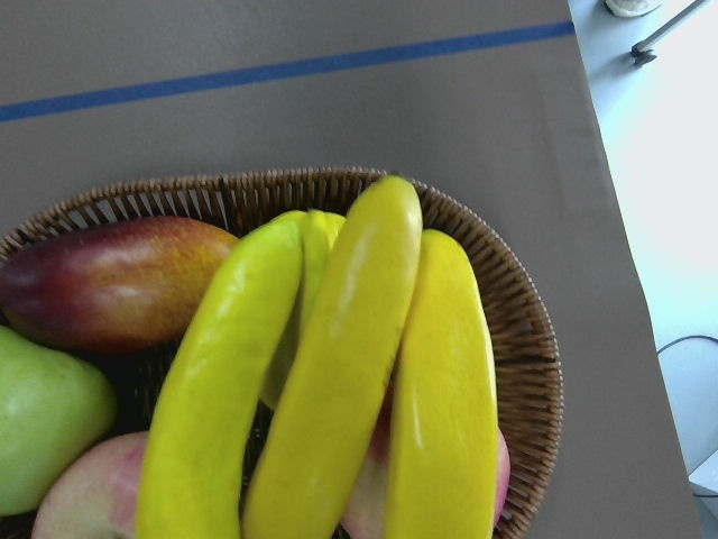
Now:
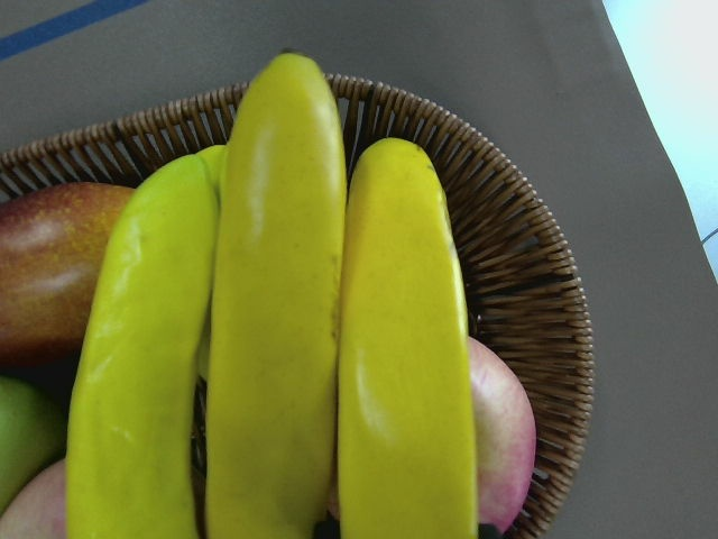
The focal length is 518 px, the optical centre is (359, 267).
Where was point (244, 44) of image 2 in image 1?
[323, 130]
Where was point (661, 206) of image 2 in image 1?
[629, 317]
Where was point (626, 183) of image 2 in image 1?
[604, 294]
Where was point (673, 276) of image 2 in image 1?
[632, 376]
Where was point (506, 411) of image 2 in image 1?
hidden
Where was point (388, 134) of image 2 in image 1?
[431, 224]
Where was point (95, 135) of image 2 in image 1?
[204, 184]
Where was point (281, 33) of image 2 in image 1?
[353, 127]
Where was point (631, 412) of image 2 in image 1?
[584, 482]
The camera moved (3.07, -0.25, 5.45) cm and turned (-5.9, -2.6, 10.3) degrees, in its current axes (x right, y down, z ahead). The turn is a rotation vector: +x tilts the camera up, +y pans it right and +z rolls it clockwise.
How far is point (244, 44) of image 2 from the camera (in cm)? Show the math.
In image 1: (323, 130)
Lens distortion: small
With the camera's turn undone = (323, 130) rotated by (5.9, 2.6, -10.3) degrees = (316, 79)
Parallax in x = 316 - 244 = 72 px
Pixels from centre = 316 - 359 = -43 px
Depth = (focal length · move right - pixels from centre · move ahead) / parallax = (518 · 3.07 - (-43) · 5.45) / 72 = (1590.26 - (-234.35)) / 72 = 1824.61 / 72 = 25.3 cm
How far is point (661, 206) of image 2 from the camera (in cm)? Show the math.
In image 1: (629, 317)
Lens distortion: small
With the camera's turn undone = (629, 317) rotated by (5.9, 2.6, -10.3) degrees = (660, 212)
Parallax in y = 212 - 206 = 6 px, too small to triangulate
Depth by eye ≈ 25.2 cm
